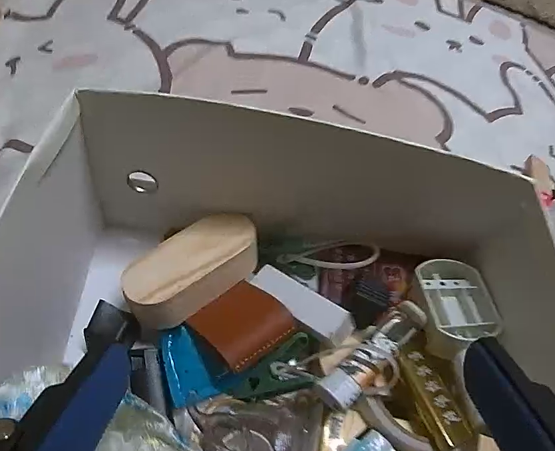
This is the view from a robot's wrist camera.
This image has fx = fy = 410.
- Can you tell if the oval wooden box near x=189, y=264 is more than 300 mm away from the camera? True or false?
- False.
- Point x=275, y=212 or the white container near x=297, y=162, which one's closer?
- Looks like the white container near x=297, y=162.
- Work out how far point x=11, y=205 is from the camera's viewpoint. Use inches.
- Estimated at 5.5 in.
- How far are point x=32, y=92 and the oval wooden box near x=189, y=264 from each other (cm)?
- 26.2 cm
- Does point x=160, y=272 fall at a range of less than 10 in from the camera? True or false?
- True.
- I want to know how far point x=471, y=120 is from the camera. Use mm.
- Roughly 412 mm.
